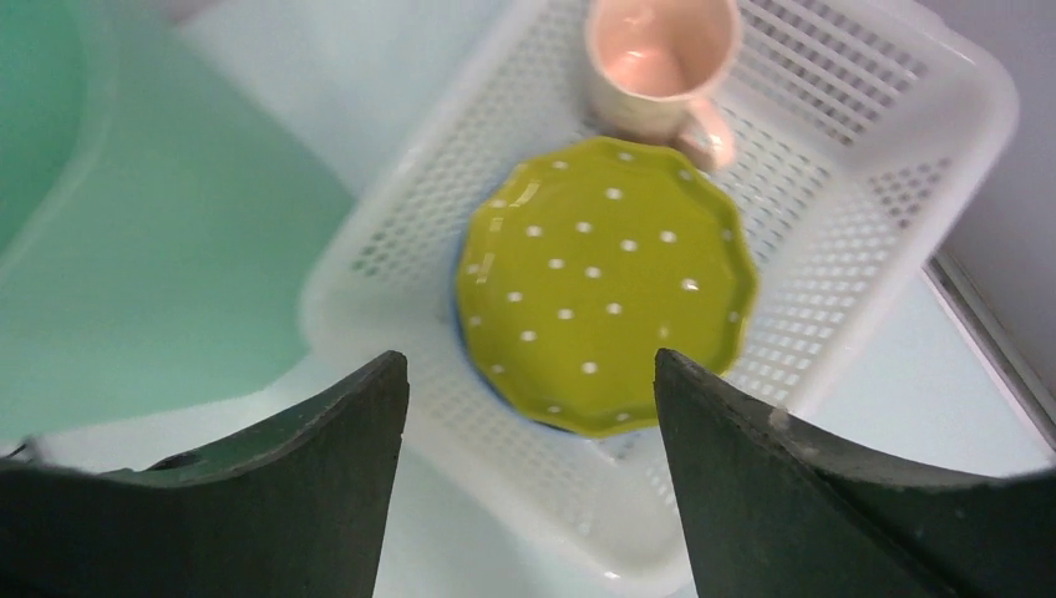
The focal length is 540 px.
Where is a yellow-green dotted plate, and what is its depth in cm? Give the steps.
Pixel: (607, 273)
Opposite edges: (462, 330), (745, 244)
Size in the image = √((745 − 462)² + (330 − 244)²) = 296 px
Actual size ≈ 19.2 cm
Depth = focal length × actual size ÷ size in the image = 540 × 19.2 ÷ 296 = 35.0 cm
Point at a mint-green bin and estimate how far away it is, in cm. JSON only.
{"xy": [173, 211], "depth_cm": 19.3}
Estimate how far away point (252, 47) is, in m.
0.447
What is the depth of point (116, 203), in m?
0.169
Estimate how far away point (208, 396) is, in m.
0.328
